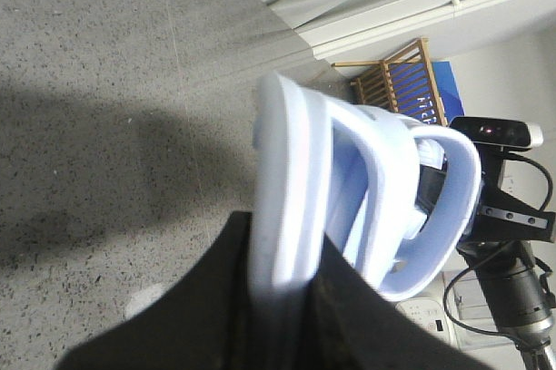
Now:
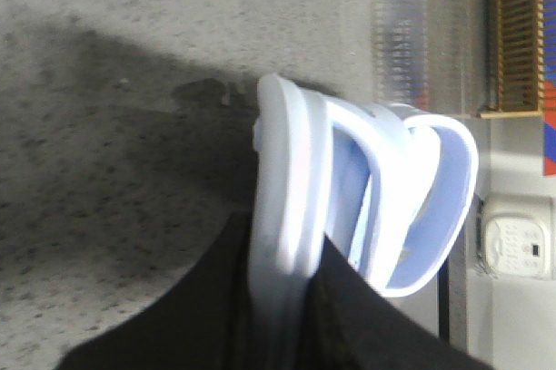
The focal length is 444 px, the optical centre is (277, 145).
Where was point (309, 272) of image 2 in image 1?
moved
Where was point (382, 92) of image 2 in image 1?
hidden
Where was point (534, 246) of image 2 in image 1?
[437, 321]
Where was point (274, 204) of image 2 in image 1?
moved
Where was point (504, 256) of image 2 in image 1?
hidden
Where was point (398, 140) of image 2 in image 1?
moved
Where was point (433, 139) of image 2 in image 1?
hidden
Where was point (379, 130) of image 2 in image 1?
moved
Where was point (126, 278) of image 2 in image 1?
out of view
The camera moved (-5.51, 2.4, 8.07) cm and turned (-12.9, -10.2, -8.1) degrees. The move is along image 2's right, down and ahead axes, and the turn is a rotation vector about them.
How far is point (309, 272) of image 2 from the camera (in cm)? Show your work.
Same point in image 1: it moved, so can't triangulate
Depth ≈ 9.1 cm
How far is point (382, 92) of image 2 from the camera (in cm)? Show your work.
Same point in image 1: hidden, so can't triangulate
Depth ≈ 49.8 cm
